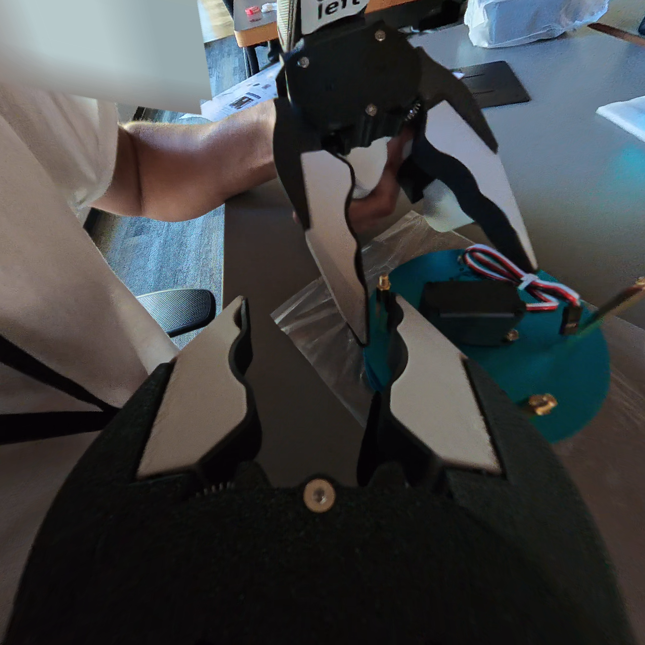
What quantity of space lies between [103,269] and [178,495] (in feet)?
0.86

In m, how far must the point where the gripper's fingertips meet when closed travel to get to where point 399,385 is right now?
0.08

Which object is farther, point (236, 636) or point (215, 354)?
point (215, 354)

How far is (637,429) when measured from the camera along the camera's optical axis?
0.488ft

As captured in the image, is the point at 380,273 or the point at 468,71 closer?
the point at 380,273

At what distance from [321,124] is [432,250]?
145mm

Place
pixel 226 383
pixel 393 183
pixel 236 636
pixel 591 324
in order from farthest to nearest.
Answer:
pixel 393 183 → pixel 591 324 → pixel 226 383 → pixel 236 636

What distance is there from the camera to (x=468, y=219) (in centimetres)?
16.2

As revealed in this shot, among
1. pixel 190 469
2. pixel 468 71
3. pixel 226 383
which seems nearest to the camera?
pixel 190 469

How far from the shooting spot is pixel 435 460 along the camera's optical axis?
0.06 m

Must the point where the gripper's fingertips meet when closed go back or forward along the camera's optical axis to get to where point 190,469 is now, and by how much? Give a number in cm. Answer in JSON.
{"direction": "back", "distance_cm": 9.2}

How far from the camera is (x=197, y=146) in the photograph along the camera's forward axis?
294mm

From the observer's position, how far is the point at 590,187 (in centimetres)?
24.7

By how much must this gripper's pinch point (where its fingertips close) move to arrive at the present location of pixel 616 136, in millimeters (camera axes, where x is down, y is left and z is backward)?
(-175, -301, -125)

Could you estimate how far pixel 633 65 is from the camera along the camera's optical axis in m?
0.34

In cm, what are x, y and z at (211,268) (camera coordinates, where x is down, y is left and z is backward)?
(-27.9, 57.3, -139.2)

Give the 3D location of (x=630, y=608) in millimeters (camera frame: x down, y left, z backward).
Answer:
(123, -132, -116)

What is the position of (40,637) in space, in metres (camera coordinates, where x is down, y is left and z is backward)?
(0.046, 0.041, -0.039)

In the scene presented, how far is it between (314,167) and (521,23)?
539 mm

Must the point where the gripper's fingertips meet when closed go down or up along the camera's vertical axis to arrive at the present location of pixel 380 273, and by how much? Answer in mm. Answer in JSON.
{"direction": "up", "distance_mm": 27}

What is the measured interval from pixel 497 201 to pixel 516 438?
122mm

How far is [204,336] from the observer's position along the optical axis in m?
0.10

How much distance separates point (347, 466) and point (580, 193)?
31.0 cm

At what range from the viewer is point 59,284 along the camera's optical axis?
0.20m

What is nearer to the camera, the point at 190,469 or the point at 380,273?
the point at 190,469

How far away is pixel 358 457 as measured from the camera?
164 millimetres

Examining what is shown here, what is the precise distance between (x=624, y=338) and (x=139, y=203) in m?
0.47
